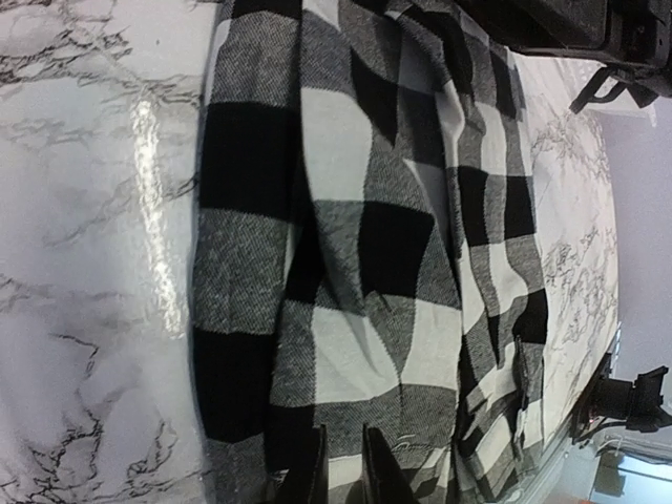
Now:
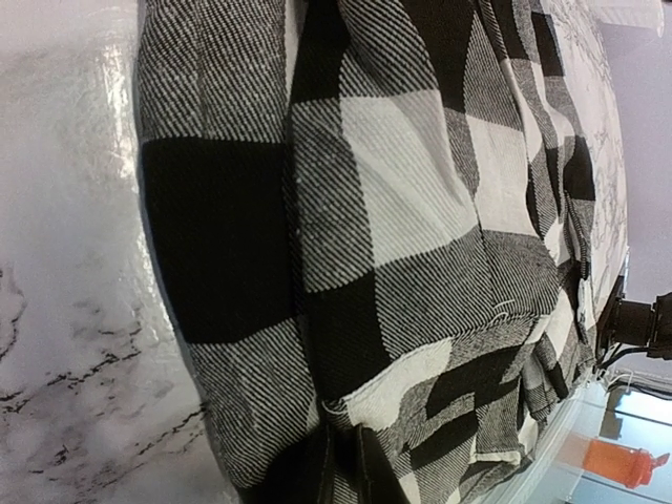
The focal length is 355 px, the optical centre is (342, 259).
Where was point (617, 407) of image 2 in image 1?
[620, 465]
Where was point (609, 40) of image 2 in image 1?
[610, 127]
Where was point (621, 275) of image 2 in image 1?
[608, 352]
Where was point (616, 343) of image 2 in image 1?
[600, 416]
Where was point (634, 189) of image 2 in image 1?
[627, 270]
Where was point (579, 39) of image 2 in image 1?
[573, 149]
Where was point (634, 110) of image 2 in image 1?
[629, 197]
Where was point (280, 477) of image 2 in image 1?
out of view
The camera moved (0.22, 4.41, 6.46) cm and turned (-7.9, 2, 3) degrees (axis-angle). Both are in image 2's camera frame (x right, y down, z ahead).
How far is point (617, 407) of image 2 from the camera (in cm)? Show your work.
Same point in image 1: (620, 465)
Lens distortion: too large to triangulate
Estimated depth ≈ 204.5 cm
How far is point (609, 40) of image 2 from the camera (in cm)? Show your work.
Same point in image 1: (610, 127)
Lens distortion: too large to triangulate
Estimated depth ≈ 39.2 cm
